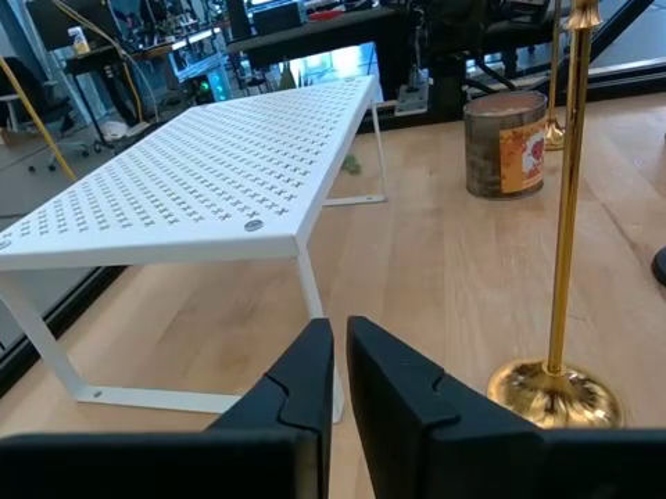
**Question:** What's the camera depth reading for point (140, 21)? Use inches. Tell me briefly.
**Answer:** Around 166.5 inches.

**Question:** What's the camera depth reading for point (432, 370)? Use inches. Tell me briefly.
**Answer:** Around 3.0 inches.

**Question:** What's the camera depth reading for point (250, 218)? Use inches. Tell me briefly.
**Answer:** Around 8.7 inches.

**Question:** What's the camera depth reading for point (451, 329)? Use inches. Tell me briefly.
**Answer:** Around 13.0 inches.

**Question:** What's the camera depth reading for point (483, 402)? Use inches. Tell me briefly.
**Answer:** Around 2.6 inches.

